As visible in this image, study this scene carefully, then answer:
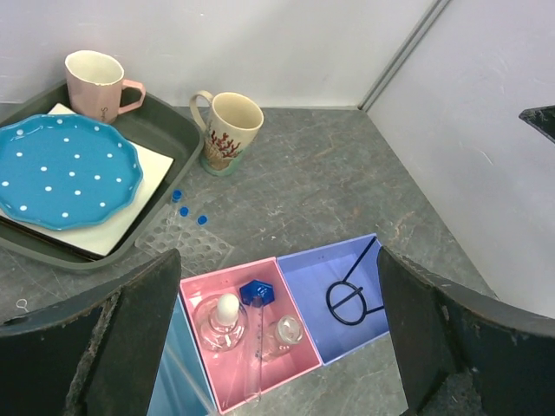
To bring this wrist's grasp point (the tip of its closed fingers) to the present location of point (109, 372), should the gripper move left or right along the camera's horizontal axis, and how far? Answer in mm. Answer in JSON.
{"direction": "left", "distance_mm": 44}

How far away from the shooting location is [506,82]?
76.1 cm

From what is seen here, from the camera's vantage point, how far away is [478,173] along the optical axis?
0.843 meters

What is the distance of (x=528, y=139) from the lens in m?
0.745

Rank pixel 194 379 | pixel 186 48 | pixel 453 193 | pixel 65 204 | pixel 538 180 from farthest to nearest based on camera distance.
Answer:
pixel 453 193, pixel 538 180, pixel 186 48, pixel 65 204, pixel 194 379

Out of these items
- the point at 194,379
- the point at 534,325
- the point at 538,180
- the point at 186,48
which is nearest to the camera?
the point at 534,325

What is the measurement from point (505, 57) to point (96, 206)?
87.9cm

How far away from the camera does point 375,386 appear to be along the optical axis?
1.808 ft

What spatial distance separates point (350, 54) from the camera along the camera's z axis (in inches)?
34.06

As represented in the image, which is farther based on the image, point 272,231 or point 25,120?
point 272,231

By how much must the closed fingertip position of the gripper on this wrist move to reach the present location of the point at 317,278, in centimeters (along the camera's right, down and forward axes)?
(6.6, 10.8, 47.2)

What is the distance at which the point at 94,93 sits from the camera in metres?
0.539

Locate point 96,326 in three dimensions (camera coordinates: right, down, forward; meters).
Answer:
(-0.045, 0.028, 0.082)

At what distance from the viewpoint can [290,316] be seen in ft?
1.512

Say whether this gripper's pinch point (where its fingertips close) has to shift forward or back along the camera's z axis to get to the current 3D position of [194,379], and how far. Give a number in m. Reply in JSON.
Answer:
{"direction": "forward", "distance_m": 0.273}

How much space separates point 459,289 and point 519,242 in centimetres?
87.1

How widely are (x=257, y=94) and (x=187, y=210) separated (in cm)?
38.9

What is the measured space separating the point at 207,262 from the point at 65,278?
0.199 m

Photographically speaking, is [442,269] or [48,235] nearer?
[48,235]

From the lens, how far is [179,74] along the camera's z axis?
690mm

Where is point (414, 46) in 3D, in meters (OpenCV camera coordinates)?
(0.356, -0.441, 0.911)

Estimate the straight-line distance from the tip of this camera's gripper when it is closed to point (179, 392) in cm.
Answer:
38.3

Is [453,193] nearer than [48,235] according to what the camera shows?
No

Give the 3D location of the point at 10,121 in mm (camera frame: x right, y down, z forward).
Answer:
(-396, -128, 490)

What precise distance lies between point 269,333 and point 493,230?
25.73 inches

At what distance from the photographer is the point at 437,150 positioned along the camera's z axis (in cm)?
91.7

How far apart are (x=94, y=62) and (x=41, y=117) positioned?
5.33 inches
